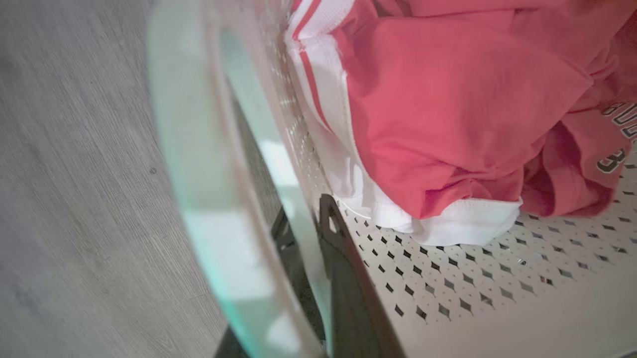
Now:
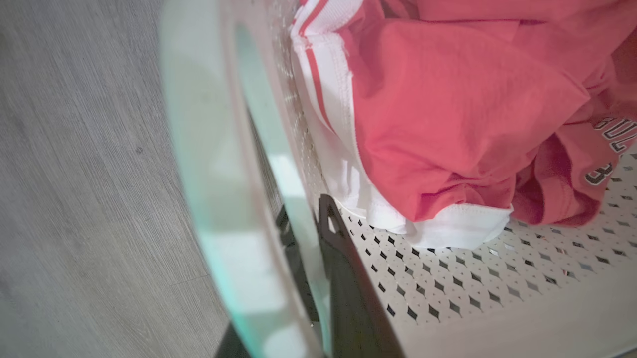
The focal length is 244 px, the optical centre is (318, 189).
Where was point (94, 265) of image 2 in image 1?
[116, 282]
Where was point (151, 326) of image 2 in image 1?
[173, 337]
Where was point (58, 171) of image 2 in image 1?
[75, 194]
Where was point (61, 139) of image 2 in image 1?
[76, 163]
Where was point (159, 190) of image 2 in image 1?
[175, 208]
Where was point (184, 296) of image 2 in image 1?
[203, 308]
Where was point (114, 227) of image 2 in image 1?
[133, 245]
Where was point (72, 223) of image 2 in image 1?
[92, 243]
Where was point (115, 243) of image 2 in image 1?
[134, 260]
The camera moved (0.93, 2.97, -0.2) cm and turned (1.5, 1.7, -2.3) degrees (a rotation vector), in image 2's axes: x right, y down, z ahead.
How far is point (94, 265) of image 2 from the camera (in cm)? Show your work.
Same point in image 1: (116, 282)
Lens distortion: too large to triangulate
Estimated depth ≈ 40.5 cm
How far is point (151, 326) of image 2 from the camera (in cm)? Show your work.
Same point in image 1: (173, 337)
Lens distortion: too large to triangulate
Estimated depth ≈ 45.5 cm
